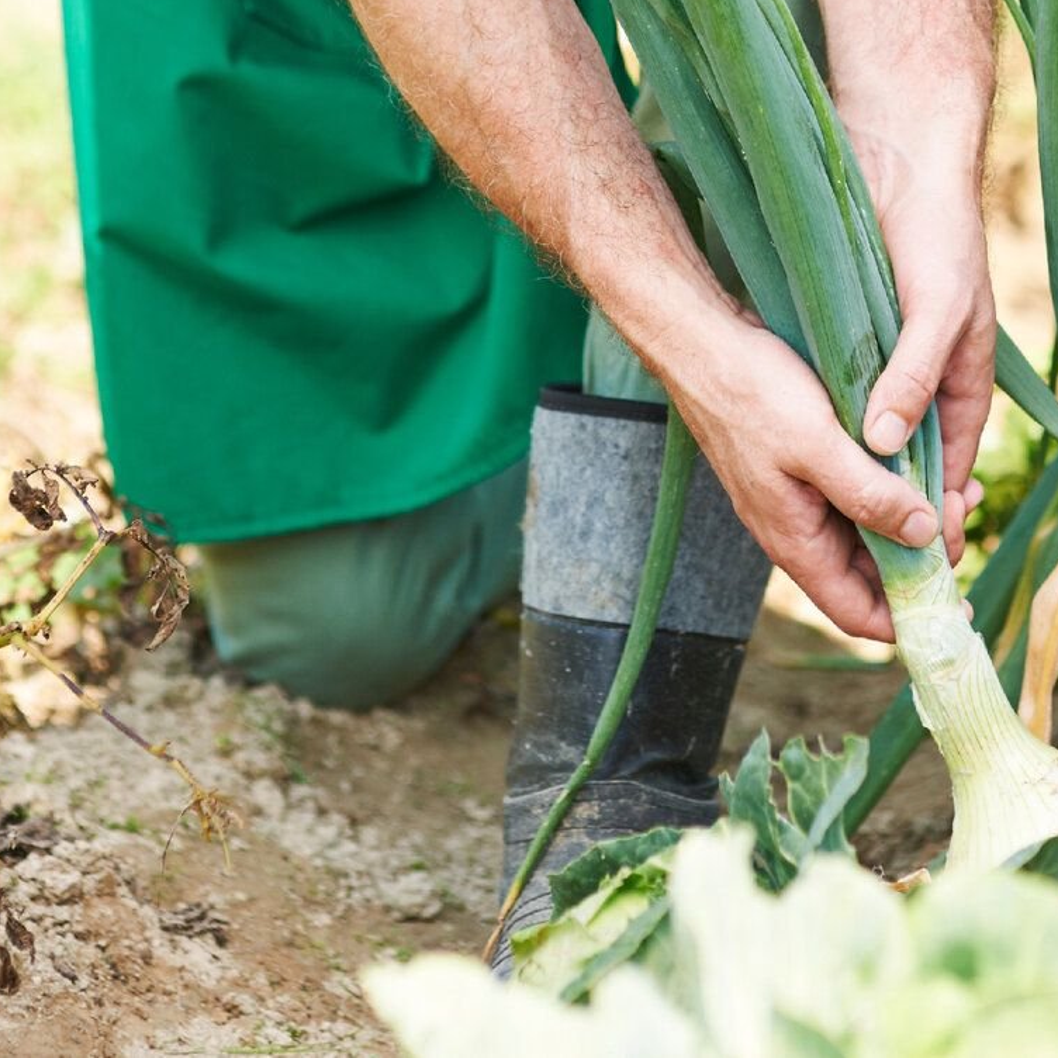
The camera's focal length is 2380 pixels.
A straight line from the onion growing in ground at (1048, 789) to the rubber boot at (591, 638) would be 13 inches long.
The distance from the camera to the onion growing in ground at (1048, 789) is 35 inches.
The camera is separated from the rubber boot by 45 inches.
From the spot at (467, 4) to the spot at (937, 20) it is 8 inches.
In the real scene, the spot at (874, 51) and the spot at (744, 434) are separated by 8 inches, point to point.
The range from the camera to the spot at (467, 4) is 40 inches.
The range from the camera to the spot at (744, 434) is 38 inches.
